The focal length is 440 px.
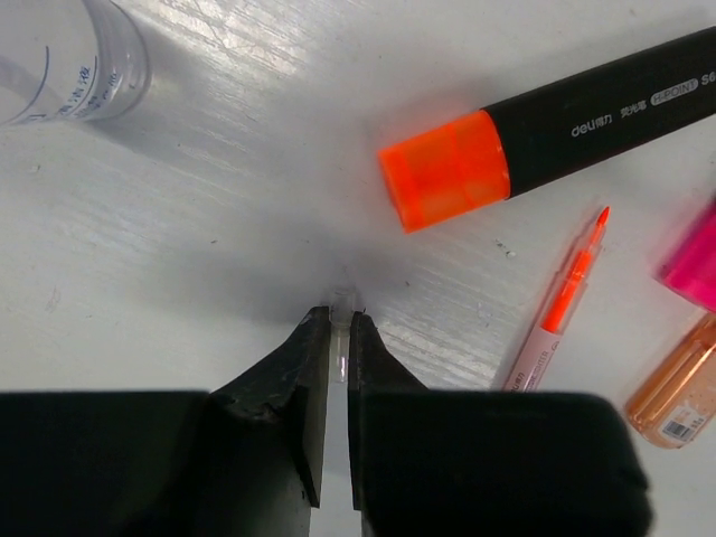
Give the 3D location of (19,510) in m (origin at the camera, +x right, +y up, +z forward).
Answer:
(-0.022, -0.016, 0.029)

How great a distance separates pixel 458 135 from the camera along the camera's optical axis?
11.9cm

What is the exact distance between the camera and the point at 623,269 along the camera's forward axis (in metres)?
0.153

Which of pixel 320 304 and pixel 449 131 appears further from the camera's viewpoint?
pixel 320 304

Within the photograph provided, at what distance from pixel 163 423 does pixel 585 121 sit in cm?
12.8

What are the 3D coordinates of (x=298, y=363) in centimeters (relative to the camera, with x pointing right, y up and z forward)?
(-1.3, -2.0, 9.5)

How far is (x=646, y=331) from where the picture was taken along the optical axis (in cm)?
16.3

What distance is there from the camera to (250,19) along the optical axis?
0.117m

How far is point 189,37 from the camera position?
0.385 ft

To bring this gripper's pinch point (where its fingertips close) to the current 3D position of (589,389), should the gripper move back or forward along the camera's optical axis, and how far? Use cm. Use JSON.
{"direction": "forward", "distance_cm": 2.2}

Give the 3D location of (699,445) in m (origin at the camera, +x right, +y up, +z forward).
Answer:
(0.147, -0.074, 0.187)

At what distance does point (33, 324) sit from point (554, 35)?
0.606 ft

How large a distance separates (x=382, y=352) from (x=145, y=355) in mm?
92

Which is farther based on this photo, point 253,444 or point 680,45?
point 680,45

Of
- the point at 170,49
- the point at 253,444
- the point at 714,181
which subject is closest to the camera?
the point at 253,444

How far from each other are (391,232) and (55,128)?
0.102m

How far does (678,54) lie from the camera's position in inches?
4.68

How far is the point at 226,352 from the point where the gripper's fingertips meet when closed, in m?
0.041

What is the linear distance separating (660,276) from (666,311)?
1.5cm

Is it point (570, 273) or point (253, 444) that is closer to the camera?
point (253, 444)

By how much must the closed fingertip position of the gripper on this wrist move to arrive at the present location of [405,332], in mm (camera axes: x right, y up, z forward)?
(23, -5, 6)

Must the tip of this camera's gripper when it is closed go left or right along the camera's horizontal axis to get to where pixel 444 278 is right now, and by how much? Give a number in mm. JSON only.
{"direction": "right", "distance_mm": 35}

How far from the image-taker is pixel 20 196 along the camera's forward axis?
0.420 ft

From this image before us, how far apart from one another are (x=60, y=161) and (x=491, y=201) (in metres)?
0.125

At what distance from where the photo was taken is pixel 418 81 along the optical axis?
0.126 metres

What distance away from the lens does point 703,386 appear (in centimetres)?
15.9

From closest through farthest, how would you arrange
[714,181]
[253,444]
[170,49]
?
[253,444] → [170,49] → [714,181]
